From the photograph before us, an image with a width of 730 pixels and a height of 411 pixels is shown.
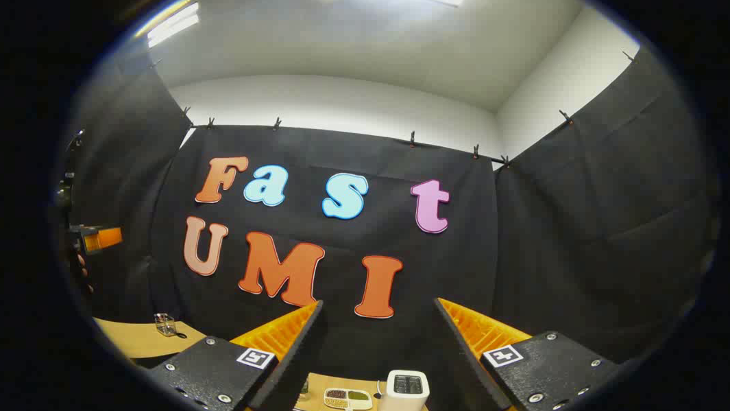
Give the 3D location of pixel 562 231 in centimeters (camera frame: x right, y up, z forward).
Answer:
(82.5, -12.4, 64.0)

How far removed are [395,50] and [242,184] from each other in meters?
2.241

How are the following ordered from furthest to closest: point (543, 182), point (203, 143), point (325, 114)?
point (325, 114), point (203, 143), point (543, 182)

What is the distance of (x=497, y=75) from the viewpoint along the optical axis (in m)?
1.940

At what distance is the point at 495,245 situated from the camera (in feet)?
3.219

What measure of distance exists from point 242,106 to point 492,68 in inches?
118.21

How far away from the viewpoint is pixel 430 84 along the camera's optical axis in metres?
2.324

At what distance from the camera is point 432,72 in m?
2.128

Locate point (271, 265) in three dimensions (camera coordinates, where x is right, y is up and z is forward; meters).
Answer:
(-0.391, -0.279, 0.828)

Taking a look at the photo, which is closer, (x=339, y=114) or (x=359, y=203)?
(x=359, y=203)

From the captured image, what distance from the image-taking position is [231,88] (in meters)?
1.994

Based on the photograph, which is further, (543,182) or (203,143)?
(203,143)

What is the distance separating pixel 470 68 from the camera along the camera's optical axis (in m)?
1.949

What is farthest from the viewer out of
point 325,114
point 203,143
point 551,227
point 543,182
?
point 325,114

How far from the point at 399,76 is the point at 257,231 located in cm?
252.8

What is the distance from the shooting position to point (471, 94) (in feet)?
7.836

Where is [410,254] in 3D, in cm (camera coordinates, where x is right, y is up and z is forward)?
(19.5, -24.0, 91.7)

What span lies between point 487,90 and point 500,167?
6.382 feet

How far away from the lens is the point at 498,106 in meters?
2.504

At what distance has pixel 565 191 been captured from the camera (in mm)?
659

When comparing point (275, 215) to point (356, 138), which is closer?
point (275, 215)

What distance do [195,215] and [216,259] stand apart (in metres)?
0.292

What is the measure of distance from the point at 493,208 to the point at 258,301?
1.265m
